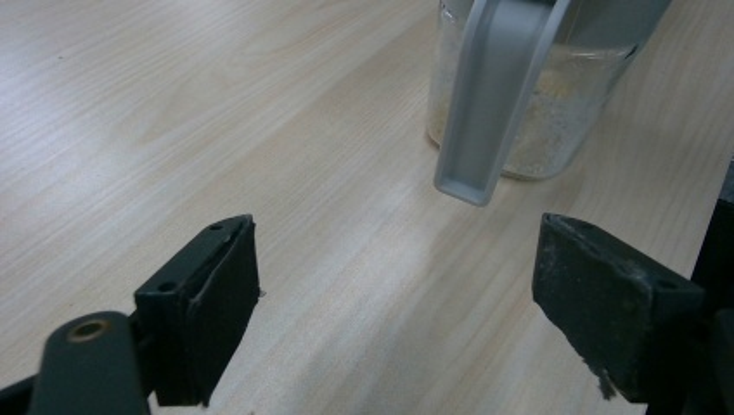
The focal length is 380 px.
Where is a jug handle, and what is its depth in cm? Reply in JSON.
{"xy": [511, 30], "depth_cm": 10.2}
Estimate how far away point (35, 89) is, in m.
0.228
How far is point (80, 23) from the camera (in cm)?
27.2
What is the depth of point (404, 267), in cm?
15.3
